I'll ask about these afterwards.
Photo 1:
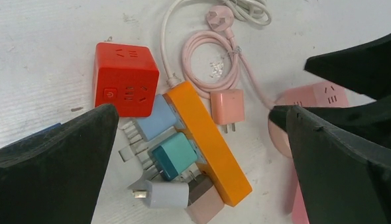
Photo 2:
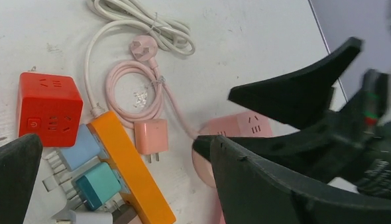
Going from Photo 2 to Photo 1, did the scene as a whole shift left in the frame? no
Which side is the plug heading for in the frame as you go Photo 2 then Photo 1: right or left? right
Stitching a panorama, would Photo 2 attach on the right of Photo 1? yes
